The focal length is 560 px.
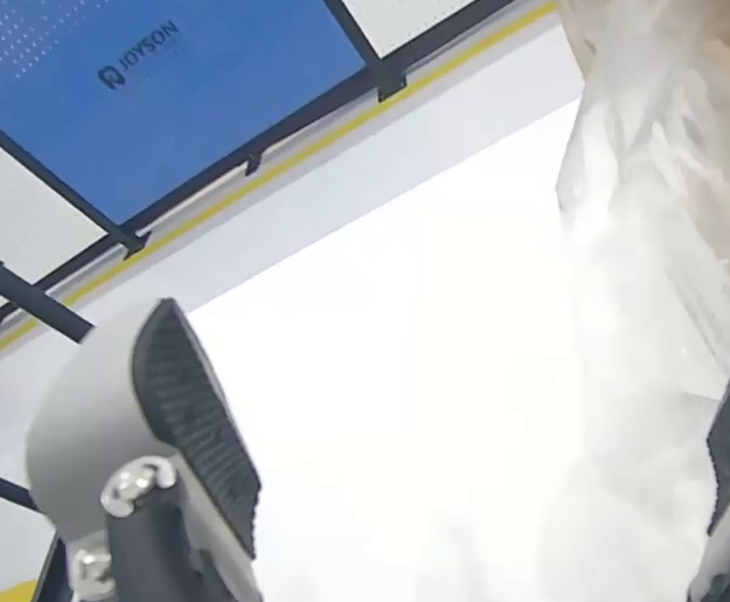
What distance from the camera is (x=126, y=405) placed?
3.69 inches

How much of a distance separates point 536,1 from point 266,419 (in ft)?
7.300

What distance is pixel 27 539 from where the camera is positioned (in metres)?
1.683

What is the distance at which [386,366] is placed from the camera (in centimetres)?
31.7

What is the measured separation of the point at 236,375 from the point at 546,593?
10.70 inches

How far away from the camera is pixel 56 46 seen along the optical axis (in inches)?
90.13

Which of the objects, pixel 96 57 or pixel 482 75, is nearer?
pixel 482 75

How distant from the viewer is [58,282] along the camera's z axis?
9.957ft

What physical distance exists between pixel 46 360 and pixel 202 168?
1.032 meters

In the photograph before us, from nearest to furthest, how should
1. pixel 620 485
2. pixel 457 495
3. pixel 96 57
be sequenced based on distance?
1. pixel 620 485
2. pixel 457 495
3. pixel 96 57

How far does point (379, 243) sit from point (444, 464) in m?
0.188

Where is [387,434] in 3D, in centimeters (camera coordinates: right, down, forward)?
(1.2, 6.8, 28.4)

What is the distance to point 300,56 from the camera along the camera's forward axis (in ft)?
7.559

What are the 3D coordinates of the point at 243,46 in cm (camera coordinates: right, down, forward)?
(-46.8, -98.9, 228.3)

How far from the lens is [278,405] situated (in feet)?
1.166

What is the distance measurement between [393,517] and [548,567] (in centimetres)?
7.9

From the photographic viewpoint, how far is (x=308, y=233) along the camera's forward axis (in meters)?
1.950

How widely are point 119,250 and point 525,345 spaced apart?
117.73 inches

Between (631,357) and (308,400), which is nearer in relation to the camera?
(631,357)

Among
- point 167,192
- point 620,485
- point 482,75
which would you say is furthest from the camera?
point 167,192

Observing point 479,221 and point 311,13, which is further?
point 311,13

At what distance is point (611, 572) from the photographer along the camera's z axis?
178 mm

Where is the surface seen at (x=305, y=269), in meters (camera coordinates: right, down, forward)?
(-0.044, -0.024, 0.438)
